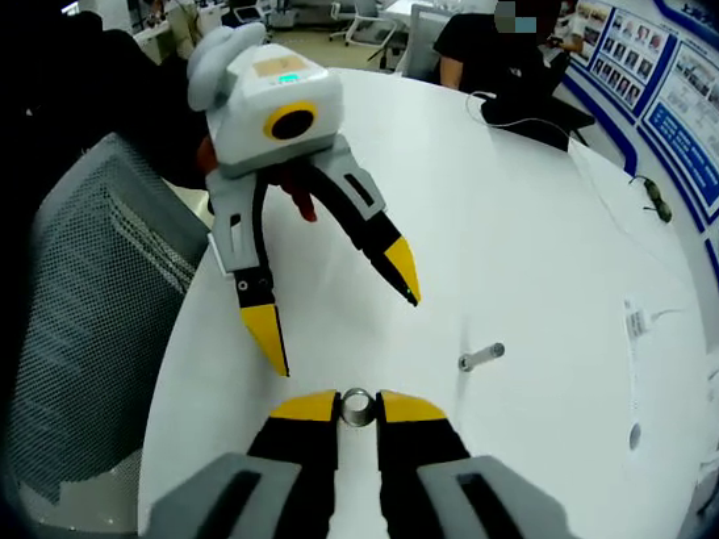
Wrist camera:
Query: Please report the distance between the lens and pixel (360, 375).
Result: 221 millimetres
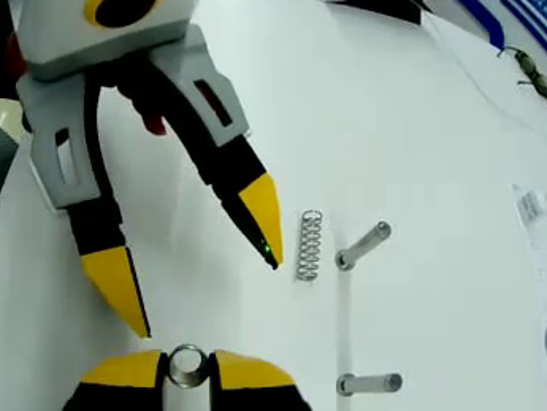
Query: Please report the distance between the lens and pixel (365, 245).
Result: 220 millimetres
